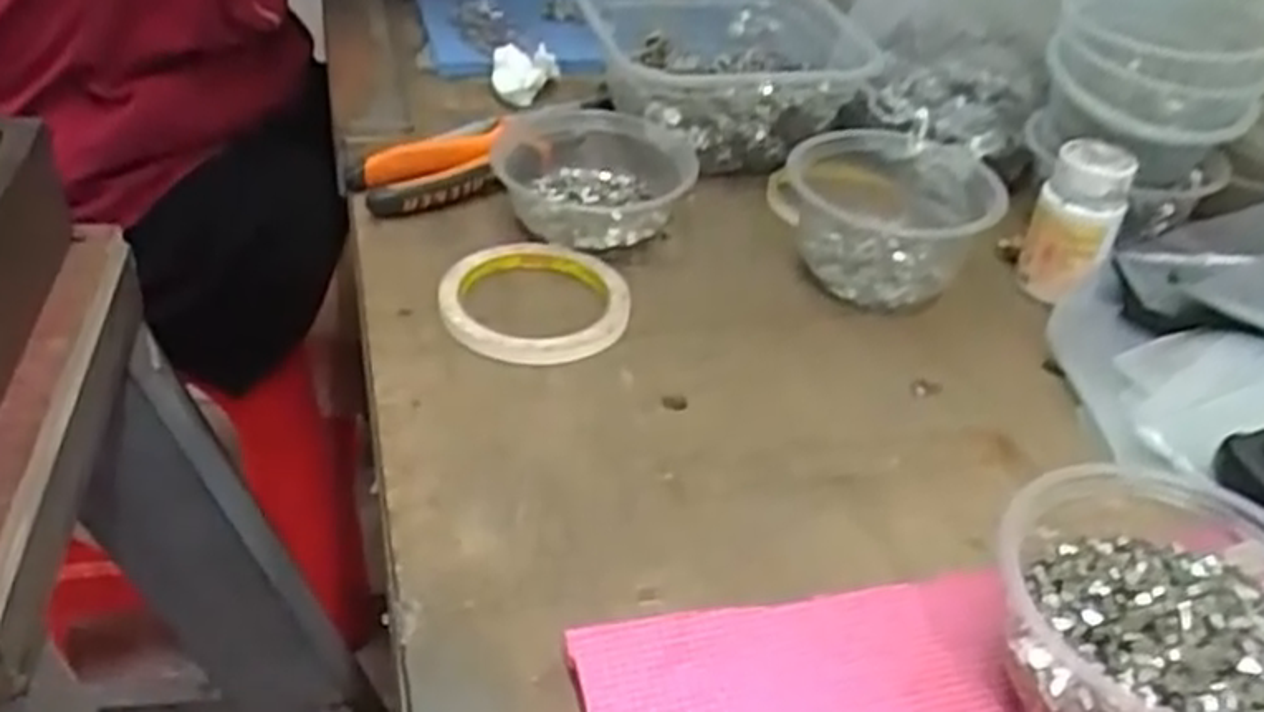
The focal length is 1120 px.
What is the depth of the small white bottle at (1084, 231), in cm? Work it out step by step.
Edge pixels: (1106, 142), (1042, 302)
Real size ~ 9.5 cm
Size in the image = sqrt((1106 - 1042)**2 + (302 - 142)**2) = 172 px
Depth = focal length * real size / size in the image = 1120 * 9.5 / 172 = 61.9 cm
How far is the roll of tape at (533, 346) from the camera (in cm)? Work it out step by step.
Edge pixels: (438, 303), (630, 303)
Real size ~ 10.1 cm
Size in the image = 630 - 438 = 192 px
Depth = focal length * real size / size in the image = 1120 * 10.1 / 192 = 58.9 cm
